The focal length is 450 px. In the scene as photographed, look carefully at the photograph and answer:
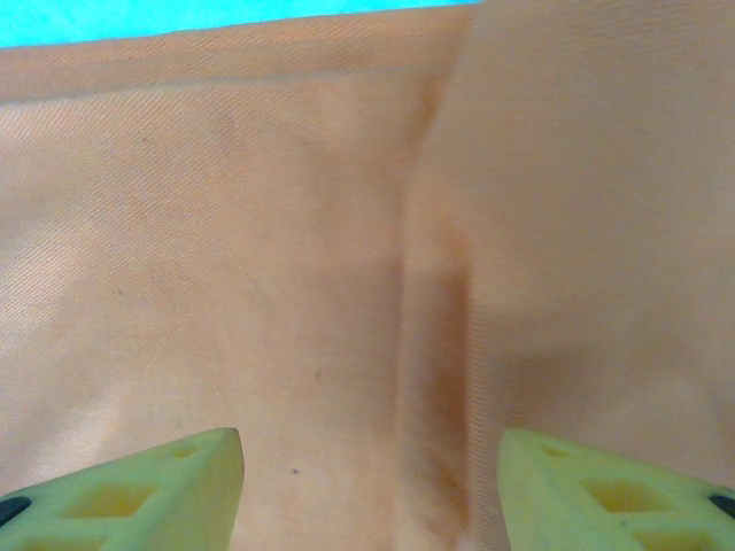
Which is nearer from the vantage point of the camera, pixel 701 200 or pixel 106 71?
pixel 701 200

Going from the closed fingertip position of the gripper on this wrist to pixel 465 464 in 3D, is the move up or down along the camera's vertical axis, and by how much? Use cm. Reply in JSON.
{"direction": "down", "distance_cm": 3.2}

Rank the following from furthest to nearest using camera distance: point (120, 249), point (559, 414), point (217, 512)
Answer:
point (120, 249) → point (559, 414) → point (217, 512)

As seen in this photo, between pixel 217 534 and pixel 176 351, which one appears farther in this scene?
pixel 176 351

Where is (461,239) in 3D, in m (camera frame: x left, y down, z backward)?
(-0.030, -0.013, -0.146)

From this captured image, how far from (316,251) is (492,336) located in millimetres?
66

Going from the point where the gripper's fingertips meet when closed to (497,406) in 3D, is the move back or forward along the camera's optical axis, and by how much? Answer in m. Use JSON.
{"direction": "forward", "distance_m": 0.059}

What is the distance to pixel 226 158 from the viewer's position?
0.159 metres

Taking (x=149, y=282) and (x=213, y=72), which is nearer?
(x=213, y=72)

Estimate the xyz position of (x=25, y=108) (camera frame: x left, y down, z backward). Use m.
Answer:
(0.132, -0.067, -0.173)

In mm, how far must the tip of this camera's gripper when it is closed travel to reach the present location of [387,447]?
85

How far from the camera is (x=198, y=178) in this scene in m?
0.163

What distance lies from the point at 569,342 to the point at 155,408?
6.66 inches

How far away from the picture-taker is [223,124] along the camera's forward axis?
0.156 meters

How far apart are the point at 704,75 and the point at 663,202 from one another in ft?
0.113

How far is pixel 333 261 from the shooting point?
0.159 meters

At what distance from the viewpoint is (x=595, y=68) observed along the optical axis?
12.6 cm

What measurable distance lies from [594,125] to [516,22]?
0.037 metres

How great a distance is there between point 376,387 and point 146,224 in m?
0.108

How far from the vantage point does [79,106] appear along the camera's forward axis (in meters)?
0.167

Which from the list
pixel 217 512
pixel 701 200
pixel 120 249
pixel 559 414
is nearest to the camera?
pixel 217 512

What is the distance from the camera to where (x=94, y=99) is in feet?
0.541

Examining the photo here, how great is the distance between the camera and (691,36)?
11.9cm

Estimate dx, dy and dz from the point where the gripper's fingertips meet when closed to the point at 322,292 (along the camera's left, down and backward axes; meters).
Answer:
(0.017, -0.031, -0.070)

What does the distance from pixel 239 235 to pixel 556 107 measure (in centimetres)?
11.3

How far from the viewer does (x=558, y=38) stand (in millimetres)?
126

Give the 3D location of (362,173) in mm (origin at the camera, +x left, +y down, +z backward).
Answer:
(2, -35, -149)
